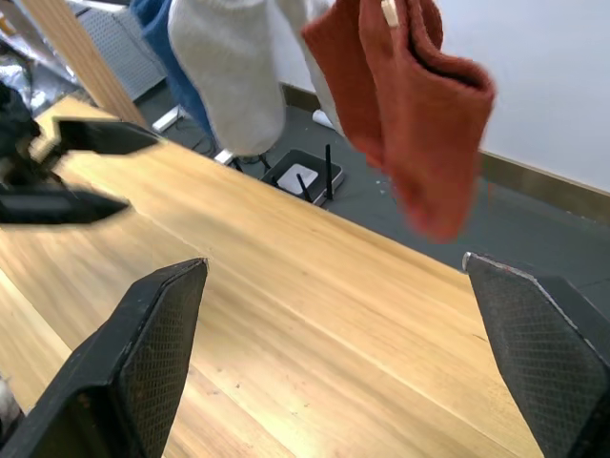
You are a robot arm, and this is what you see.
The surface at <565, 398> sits 6.5 cm from the camera.
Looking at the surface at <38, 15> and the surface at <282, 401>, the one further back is the surface at <38, 15>.
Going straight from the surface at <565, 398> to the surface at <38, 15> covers 62.7 cm.
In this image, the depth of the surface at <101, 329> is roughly 6.7 cm.
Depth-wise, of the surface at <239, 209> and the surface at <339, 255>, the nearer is the surface at <339, 255>.
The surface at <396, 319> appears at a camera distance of 27.7 cm.
